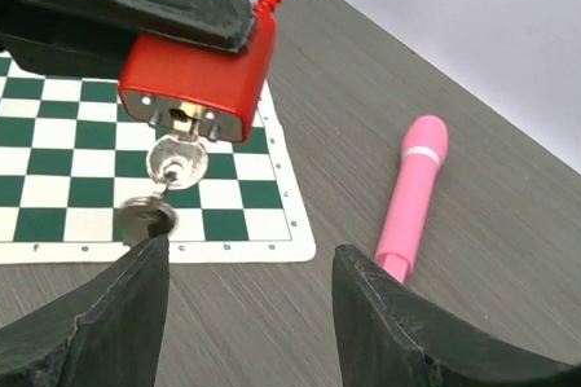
To push the small key seen at (177, 154) off the nearer of the photo's left and right edges, which side of it do I poke, left or right? right
If the image is covered over from the top downward, is the small key seen at (177, 154) hidden before the red lock seen at (189, 87)? no
Cropping slivers off the image's upper edge, which object is lost sooner, the red lock seen at (189, 87) or the small key seen at (177, 154)? the red lock
